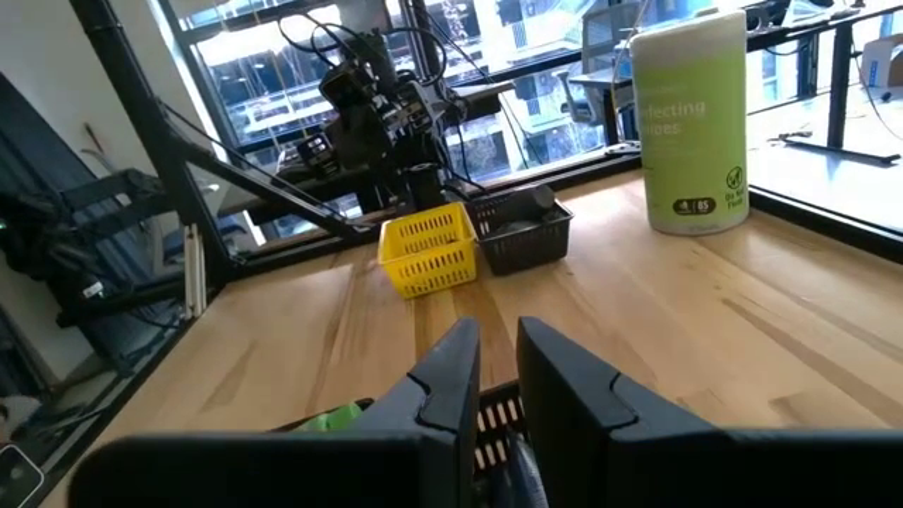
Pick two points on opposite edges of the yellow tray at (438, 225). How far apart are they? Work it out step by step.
Physical size ≈ 10.7 cm
Edge pixels: (381, 265), (474, 238)
Size in pixels = √((474 - 381)² + (265 - 238)²) = 97 px
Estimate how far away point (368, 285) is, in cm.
60.1
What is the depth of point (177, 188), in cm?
68.8
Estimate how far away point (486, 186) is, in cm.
80.8
